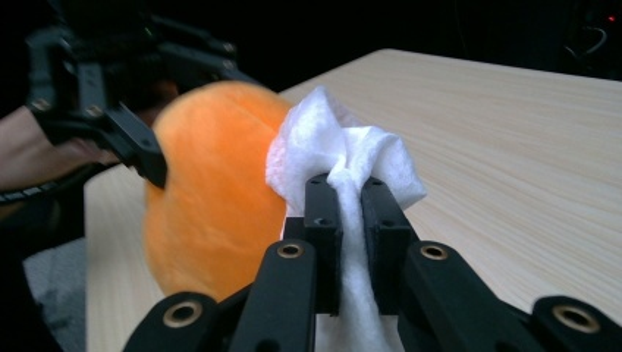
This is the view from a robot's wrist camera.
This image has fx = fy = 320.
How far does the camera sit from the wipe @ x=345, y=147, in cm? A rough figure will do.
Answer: 11 cm.
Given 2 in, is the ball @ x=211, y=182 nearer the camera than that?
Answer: no
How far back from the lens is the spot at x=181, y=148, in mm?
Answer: 113 mm from the camera.
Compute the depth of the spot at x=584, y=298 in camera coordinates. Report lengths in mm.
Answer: That's 192 mm.
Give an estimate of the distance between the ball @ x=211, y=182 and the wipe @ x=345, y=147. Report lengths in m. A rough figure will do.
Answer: Estimated: 0.05 m.
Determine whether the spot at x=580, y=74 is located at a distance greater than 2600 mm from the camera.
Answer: no
